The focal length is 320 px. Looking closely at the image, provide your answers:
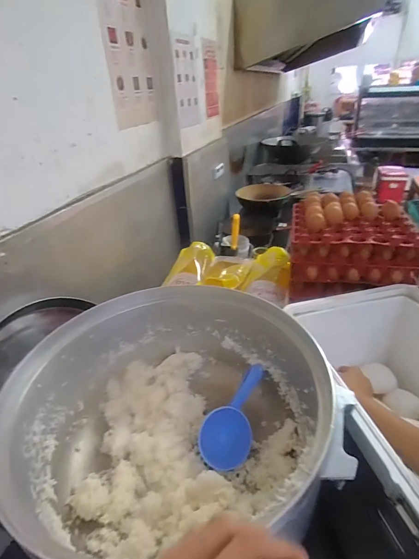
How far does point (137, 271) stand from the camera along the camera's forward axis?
1.045 m

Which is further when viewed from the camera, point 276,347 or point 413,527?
point 276,347

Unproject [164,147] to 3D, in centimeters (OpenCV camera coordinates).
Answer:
(-17.5, -51.2, 122.5)

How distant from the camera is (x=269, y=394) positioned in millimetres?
656

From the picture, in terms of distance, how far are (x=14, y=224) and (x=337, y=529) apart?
0.865 meters

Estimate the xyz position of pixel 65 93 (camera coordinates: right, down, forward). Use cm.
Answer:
(-33.9, -44.0, 74.5)

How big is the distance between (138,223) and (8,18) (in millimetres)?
562

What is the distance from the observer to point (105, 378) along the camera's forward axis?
66.0cm

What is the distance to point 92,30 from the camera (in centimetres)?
78.6

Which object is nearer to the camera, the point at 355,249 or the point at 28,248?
the point at 28,248

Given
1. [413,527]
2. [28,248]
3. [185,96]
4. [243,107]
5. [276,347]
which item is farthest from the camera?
[243,107]

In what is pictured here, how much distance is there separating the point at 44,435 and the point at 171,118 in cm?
109.6

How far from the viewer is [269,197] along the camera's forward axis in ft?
5.798

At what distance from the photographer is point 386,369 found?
713 millimetres

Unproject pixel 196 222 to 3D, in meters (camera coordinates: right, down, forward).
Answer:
(-0.055, -0.245, 1.358)

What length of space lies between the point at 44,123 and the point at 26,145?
2.94 inches

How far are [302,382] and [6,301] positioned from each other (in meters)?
0.596

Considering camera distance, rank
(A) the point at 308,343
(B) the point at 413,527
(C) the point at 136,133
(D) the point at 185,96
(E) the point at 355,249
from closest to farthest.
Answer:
(B) the point at 413,527, (A) the point at 308,343, (E) the point at 355,249, (C) the point at 136,133, (D) the point at 185,96

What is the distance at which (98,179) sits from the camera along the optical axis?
88.7cm

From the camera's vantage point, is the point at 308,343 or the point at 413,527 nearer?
the point at 413,527

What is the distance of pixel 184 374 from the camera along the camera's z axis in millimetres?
725

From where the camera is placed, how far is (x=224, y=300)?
641 millimetres

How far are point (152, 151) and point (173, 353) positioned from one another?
755 mm
